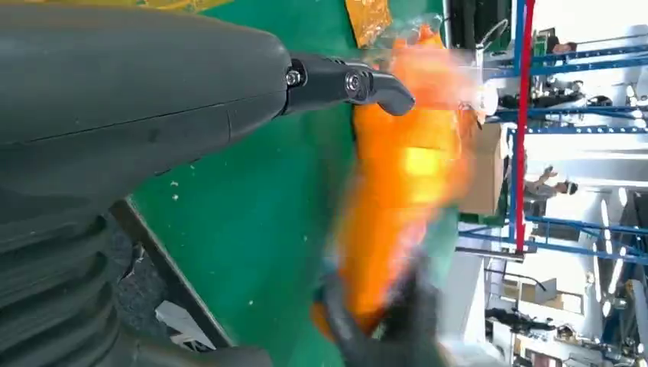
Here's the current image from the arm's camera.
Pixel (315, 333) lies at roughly 40.1 cm from the camera.
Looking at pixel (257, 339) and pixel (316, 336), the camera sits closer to pixel (257, 339).
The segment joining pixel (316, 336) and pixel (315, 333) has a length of 0.6 cm.
